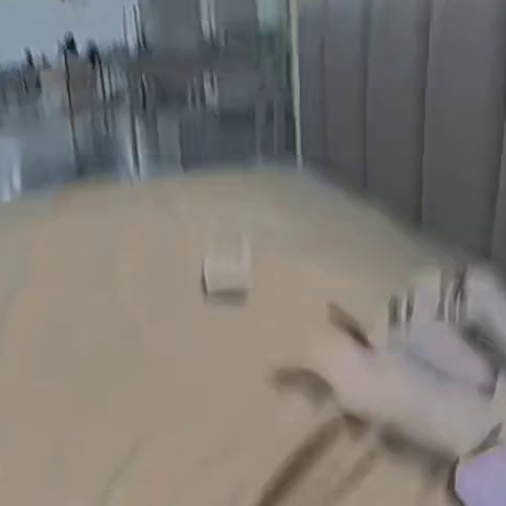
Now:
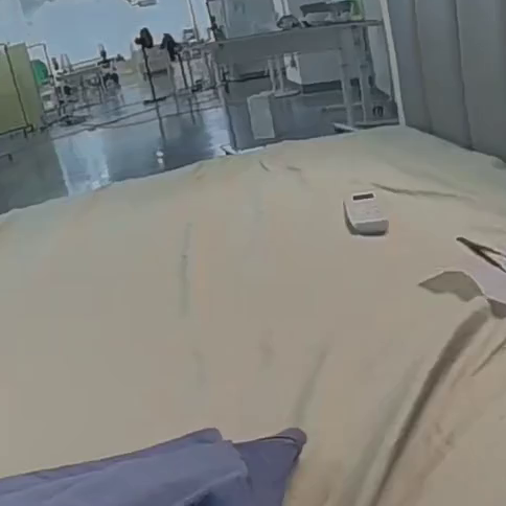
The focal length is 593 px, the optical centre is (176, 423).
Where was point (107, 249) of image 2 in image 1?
out of view
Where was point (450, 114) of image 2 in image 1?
[348, 157]
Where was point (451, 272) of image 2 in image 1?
[304, 367]
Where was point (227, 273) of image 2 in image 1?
[47, 336]
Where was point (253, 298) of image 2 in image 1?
[64, 376]
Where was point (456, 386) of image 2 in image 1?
out of view
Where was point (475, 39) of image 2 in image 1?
[385, 77]
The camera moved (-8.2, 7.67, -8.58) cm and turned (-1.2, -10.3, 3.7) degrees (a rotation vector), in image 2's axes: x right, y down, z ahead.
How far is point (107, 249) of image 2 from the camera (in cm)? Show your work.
Same point in image 1: out of view, so can't triangulate
Depth by eye ≈ 80.0 cm
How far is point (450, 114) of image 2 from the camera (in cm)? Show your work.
Same point in image 1: (348, 157)
Lens distortion: too large to triangulate
Depth by eye ≈ 88.1 cm
